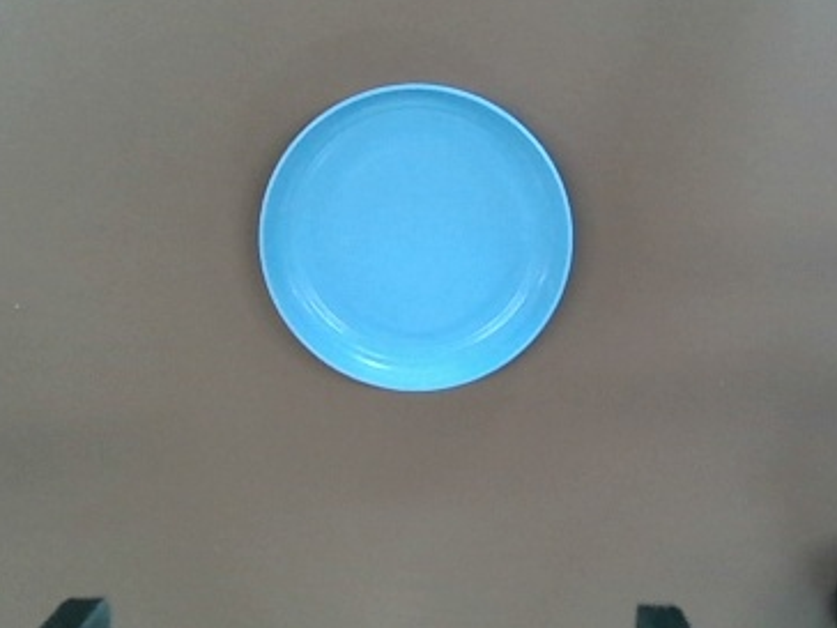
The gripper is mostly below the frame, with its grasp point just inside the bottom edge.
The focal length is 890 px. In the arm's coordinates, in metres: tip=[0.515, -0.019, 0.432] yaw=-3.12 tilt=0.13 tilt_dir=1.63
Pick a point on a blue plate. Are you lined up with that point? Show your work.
Blue plate: at (417, 217)
Going straight down, the gripper lands at: (413, 233)
Error right in the image ≈ 0.003 m
Error up in the image ≈ 0.010 m
Image right, in the arm's axes = (cos(yaw), sin(yaw)) = (cos(-3.12), sin(-3.12)) = (-1.000, -0.022)
Image up, in the arm's axes = (-sin(yaw), cos(yaw)) = (0.022, -1.000)
Move = error right × image right + error up × image up = 0.003 × (-1.000, -0.022) + 0.010 × (0.022, -1.000) = (-0.003, -0.010) m
Target = tip + move = (0.515, -0.019) + (-0.003, -0.010) = (0.512, -0.029) m
Length of the move = √((-0.003)² + (-0.010)²) = 0.010 m
Lined up (within 0.02 m)? 0.010 < 0.02, so yes
